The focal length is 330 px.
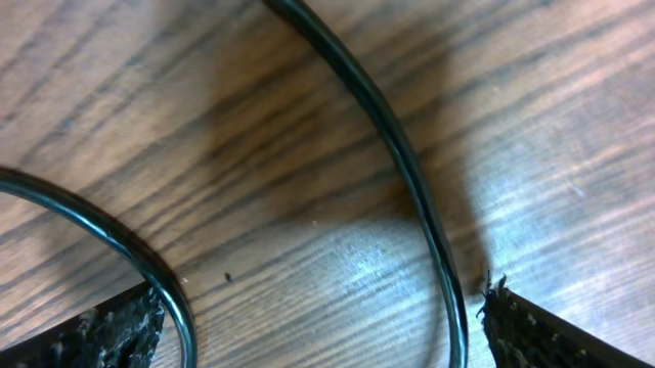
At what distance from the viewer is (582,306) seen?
0.103 meters

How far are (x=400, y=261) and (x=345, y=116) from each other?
0.044 metres

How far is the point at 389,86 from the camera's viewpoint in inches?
2.87

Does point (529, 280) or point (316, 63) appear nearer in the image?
point (316, 63)

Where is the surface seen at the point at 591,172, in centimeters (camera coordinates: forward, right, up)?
(8.3, 6.6, 0.3)

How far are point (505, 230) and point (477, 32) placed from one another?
52 millimetres

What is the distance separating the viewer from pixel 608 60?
0.072m

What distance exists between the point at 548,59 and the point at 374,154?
4.2 cm

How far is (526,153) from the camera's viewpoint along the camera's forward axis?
3.17 inches

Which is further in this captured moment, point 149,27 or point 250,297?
point 250,297

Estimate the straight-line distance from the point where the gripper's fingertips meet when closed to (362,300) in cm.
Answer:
1.2

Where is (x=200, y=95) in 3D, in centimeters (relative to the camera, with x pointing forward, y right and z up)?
(7.2, -2.8, 1.9)

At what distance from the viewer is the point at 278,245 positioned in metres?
0.090

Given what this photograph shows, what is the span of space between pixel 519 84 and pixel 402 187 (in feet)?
0.114

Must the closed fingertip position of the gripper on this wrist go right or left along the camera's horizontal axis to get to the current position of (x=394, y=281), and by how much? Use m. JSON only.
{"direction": "right", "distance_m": 0.020}

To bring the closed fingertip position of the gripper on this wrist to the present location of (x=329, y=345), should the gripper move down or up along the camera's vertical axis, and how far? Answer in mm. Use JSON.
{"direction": "down", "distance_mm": 18}

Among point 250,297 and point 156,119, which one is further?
point 250,297

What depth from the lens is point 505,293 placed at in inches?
3.48

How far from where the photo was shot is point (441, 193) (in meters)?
0.085

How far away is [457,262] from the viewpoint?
0.094 meters

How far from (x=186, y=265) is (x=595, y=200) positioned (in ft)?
0.364

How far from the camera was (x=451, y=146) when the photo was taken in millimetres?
79

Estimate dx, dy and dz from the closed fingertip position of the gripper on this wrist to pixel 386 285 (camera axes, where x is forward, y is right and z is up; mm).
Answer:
(2, 18, 4)

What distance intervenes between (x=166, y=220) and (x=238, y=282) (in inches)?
1.04

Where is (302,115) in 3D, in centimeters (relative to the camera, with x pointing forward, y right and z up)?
(7.5, -0.6, 1.6)
